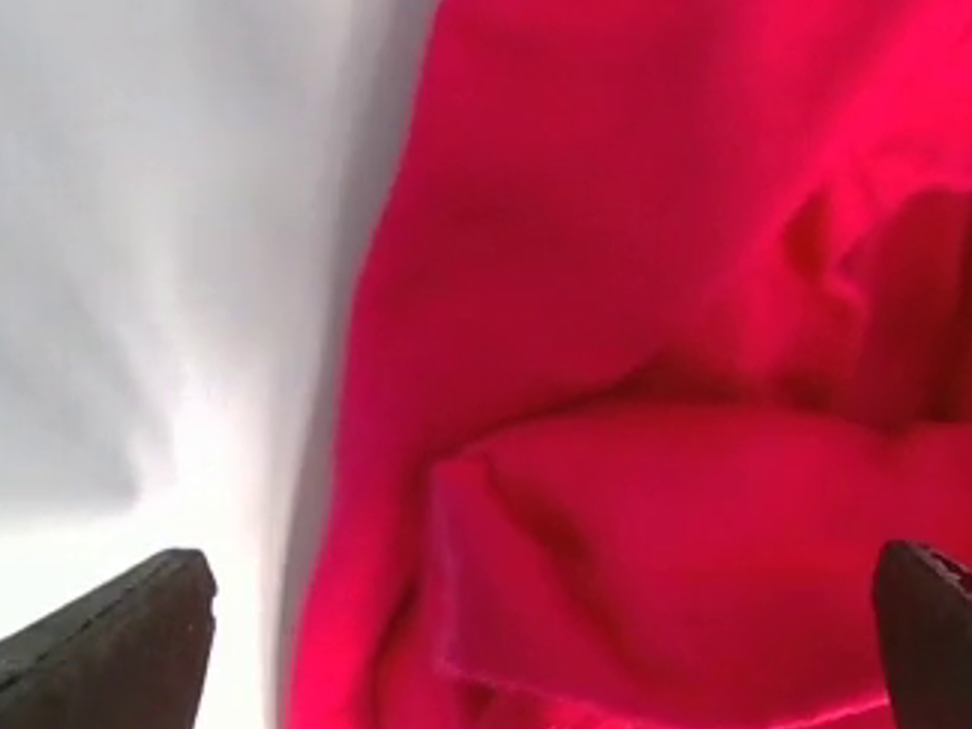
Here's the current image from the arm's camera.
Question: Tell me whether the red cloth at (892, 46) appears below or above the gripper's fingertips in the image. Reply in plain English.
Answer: The red cloth at (892, 46) appears above the gripper's fingertips in the image.

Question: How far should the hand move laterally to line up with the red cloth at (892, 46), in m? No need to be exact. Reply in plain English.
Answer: The left/right gap between the gripper fingers and the red cloth at (892, 46) measures 0.04 meters to the right.

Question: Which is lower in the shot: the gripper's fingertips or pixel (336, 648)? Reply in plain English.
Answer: Pixel (336, 648) is lower in the shot.

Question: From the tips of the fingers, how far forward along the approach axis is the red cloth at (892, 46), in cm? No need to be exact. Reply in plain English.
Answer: The approach depth from the fingertips to the red cloth at (892, 46) is about 4 centimeters.

